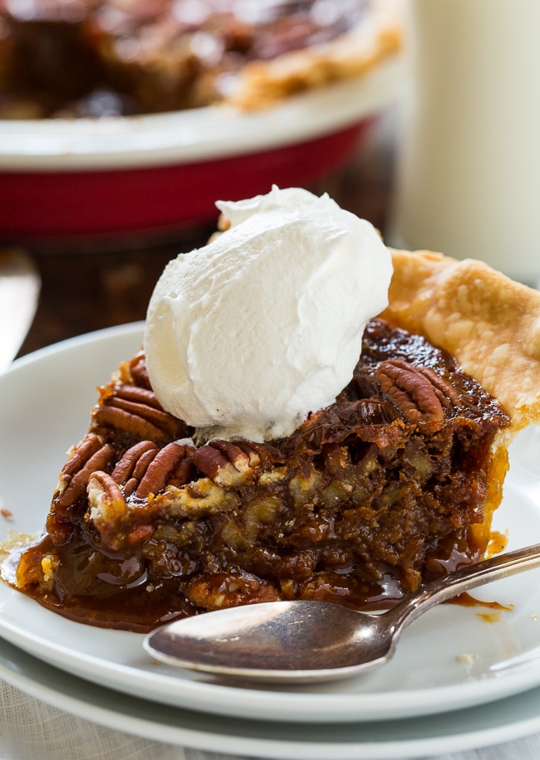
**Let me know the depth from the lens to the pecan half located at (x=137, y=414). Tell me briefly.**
0.333 m.

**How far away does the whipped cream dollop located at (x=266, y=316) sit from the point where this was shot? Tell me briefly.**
It's about 0.315 m away.

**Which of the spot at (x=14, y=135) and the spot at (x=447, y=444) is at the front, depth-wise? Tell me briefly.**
It's the spot at (x=447, y=444).

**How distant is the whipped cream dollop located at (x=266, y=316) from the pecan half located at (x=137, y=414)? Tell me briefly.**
About 0.041 m apart.

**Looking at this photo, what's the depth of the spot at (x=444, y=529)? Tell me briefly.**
Roughly 0.333 m from the viewpoint.

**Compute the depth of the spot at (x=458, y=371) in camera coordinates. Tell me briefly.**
It's 0.340 m away.

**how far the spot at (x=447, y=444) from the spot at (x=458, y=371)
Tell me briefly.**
Approximately 0.024 m.

